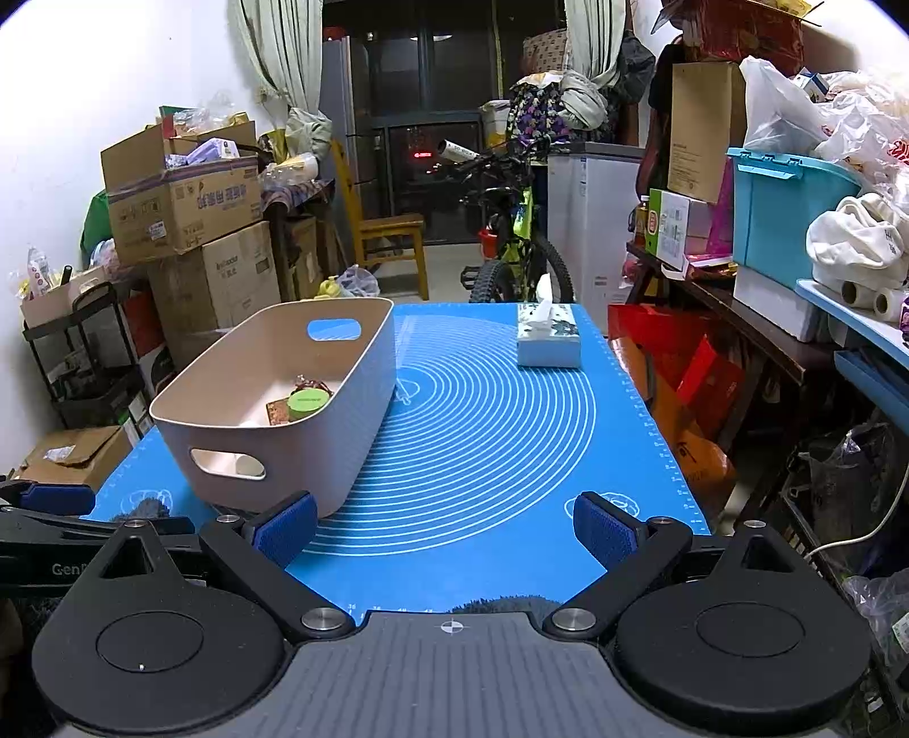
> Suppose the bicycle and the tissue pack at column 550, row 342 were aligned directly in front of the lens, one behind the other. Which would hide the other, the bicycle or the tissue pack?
the tissue pack
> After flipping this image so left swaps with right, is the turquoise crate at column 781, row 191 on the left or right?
left
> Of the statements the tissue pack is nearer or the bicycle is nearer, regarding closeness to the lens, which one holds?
the tissue pack is nearer
